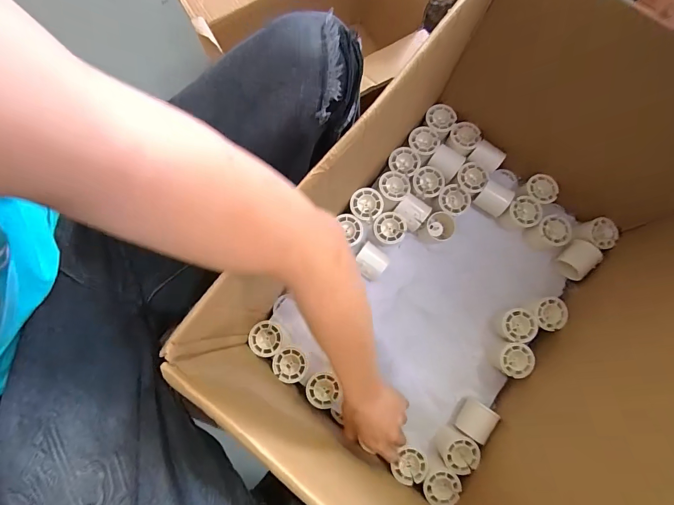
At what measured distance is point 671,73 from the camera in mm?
487

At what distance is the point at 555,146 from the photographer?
629 millimetres

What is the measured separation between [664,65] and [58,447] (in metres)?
0.80

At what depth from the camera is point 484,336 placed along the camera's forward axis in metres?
0.64

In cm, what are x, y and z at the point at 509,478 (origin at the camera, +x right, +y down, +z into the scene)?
(25.6, 33.6, 53.4)

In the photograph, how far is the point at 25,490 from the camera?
28.0 centimetres

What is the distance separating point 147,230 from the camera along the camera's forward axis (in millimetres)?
192

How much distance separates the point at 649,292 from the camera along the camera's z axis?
57.3cm

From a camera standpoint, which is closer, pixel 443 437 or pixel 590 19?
pixel 590 19

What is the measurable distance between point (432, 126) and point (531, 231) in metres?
0.26

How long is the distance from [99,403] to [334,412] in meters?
0.38

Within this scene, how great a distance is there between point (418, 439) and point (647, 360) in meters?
0.36

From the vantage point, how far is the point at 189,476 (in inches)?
11.31

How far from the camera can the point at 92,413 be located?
307mm

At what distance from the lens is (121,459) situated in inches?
11.41

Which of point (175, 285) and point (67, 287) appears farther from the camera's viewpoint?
point (175, 285)

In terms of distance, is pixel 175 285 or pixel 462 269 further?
pixel 462 269

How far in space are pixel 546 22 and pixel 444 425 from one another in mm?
606

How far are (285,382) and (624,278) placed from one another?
1.932ft

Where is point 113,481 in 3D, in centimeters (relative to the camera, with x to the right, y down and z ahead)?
(-17.6, 18.0, 28.3)

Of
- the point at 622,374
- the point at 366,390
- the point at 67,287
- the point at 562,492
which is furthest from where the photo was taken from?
the point at 622,374

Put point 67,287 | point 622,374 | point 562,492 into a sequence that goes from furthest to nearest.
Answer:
point 622,374 > point 562,492 > point 67,287

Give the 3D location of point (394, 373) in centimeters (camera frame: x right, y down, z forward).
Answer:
(9.8, 20.6, 61.3)
